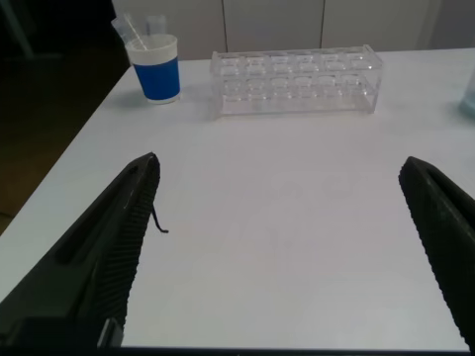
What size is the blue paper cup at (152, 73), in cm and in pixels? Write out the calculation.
Physical span: about 10.5 cm
Endpoints: (150, 34), (155, 102)
Span in the image = sqrt((155 - 150)^2 + (102 - 34)^2) = 68 px
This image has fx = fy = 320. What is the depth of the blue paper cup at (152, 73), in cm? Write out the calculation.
Distance from the camera = focal length * physical span / span in the image = 320 * 10.5 / 68 = 49.4 cm
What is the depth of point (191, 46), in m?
1.300
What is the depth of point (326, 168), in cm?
38.1
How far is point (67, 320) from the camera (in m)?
0.061
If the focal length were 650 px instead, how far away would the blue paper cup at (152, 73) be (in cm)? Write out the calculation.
Distance from the camera = focal length * physical span / span in the image = 650 * 10.5 / 68 = 100.4 cm
